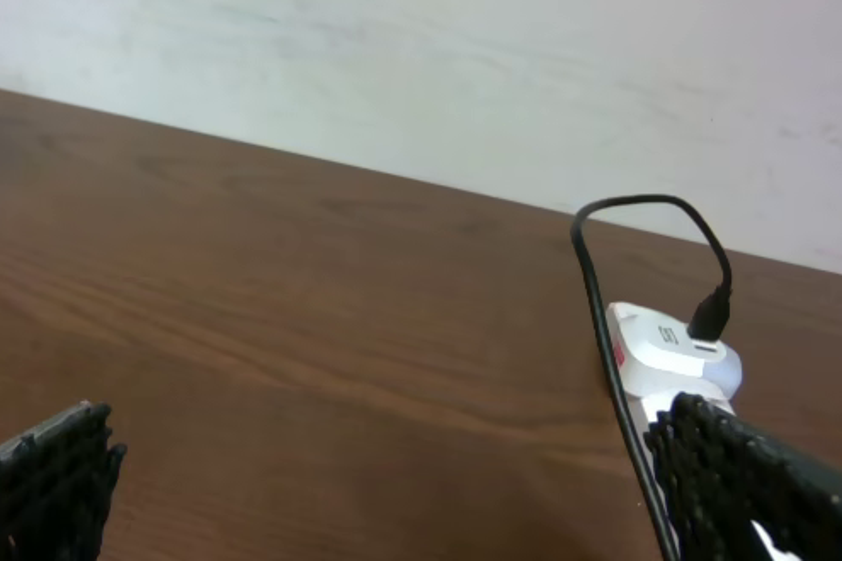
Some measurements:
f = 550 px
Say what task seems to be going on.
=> The gripper seems to be handling a cable plugged into a white device on a table.
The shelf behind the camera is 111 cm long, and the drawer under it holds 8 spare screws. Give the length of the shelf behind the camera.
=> The shelf behind the camera is 111 cm long.
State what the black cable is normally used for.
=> It is normally used to carry power or data to a device.
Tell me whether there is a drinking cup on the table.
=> No, there is no drinking cup on the table.
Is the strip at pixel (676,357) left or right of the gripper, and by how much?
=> 17.6 cm to the right.
